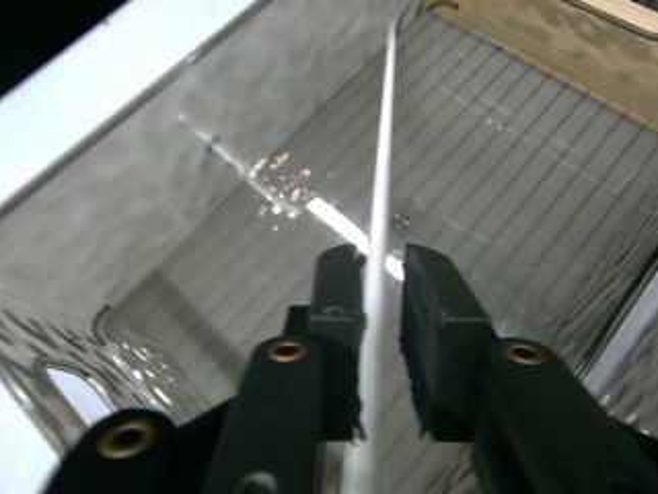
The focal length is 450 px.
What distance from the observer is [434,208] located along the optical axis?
0.205 metres

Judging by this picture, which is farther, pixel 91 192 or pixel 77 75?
pixel 77 75

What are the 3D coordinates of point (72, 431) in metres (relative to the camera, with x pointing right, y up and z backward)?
(-0.067, -0.048, -0.117)

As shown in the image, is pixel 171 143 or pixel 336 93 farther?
pixel 336 93

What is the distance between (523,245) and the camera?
0.637ft

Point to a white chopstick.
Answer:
(383, 155)

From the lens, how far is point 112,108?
0.252 m

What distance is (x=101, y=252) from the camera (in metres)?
0.180

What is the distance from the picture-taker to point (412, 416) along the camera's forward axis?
171mm

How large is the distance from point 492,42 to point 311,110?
0.105 m

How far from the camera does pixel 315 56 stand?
0.208 meters

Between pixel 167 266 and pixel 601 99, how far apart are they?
226 millimetres

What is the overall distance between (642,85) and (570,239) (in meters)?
0.085

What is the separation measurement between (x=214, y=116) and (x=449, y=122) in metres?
0.114

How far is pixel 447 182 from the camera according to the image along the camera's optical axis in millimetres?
210

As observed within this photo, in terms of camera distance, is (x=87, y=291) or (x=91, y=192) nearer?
(x=91, y=192)

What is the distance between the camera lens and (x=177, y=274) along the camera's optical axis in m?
0.207

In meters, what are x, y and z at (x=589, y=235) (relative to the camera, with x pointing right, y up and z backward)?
(0.113, 0.005, -0.192)
